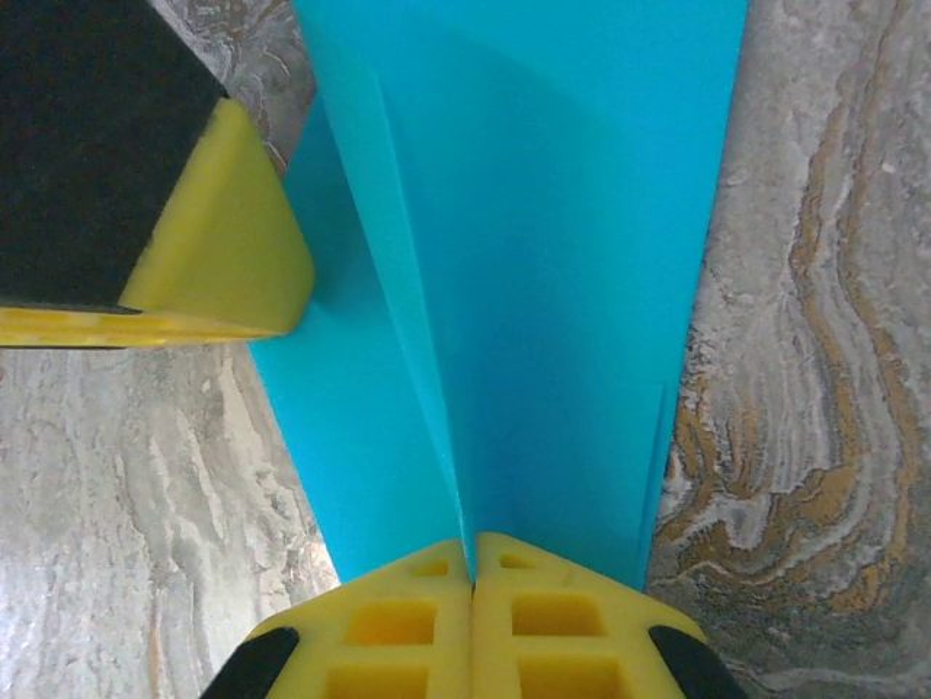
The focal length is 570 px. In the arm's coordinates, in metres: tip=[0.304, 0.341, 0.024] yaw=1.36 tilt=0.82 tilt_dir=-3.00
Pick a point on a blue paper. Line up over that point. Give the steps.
Blue paper: pixel (568, 220)
Where the gripper would land: (485, 563)
Offset right in the picture ≈ 0.020 m
Offset up in the picture ≈ 0.060 m
Picture right, in the arm's axes = (cos(yaw), sin(yaw)) = (cos(1.36), sin(1.36)) = (0.209, 0.978)
Picture up, in the arm's axes = (-sin(yaw), cos(yaw)) = (-0.978, 0.209)
Move = offset right · picture right + offset up · picture up = 0.020 · (0.209, 0.978) + 0.060 · (-0.978, 0.209) = (-0.054, 0.032) m
Target = tip + move = (0.304, 0.341) + (-0.054, 0.032) = (0.250, 0.373) m
Distance to move = √((-0.054)² + 0.032²) = 0.063 m
Lined up before moving (within 0.02 m)? 0.063 ≥ 0.02, so no
